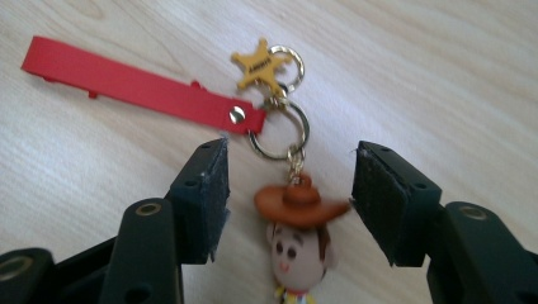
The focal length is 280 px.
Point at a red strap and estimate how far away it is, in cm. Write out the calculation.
Location: (140, 89)
Endpoints: (26, 55), (260, 126)
Size in the image = sqrt((260 - 26)**2 + (126 - 55)**2) = 245 px
True size ~ 10.6 cm
Depth = focal length * true size / size in the image = 280 * 10.6 / 245 = 12.1 cm
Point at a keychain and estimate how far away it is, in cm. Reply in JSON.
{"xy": [288, 209], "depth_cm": 12.0}
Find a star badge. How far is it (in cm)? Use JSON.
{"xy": [259, 63], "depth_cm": 14.0}
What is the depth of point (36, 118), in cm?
12.6
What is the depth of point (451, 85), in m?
0.157
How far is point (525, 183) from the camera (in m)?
0.158
